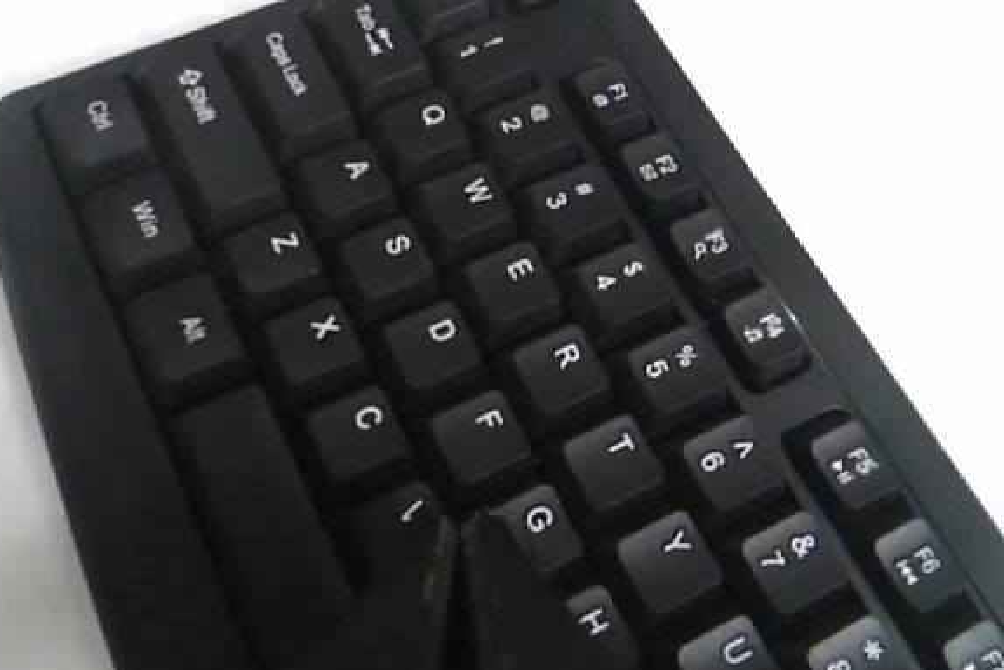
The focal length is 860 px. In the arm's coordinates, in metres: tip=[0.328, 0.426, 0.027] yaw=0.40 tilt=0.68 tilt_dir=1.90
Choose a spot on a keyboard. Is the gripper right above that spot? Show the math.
Keyboard: at (411, 314)
Going straight down, the gripper lands at: (444, 628)
Error right in the image ~ -0.007 m
Error up in the image ~ 0.055 m
Image right, in the arm's axes = (cos(yaw), sin(yaw)) = (cos(0.40), sin(0.40)) = (0.921, 0.389)
Image up, in the arm's axes = (-sin(yaw), cos(yaw)) = (-0.389, 0.921)
Move = error right * image right + error up * image up = -0.007 * (0.921, 0.389) + 0.055 * (-0.389, 0.921) = (-0.028, 0.048) m
New position = tip + move = (0.328, 0.426) + (-0.028, 0.048) = (0.300, 0.474) m
Length of the move = sqrt((-0.028)**2 + 0.048**2) = 0.056 m
Lined up (within 0.02 m)? 0.056 >= 0.02, so no
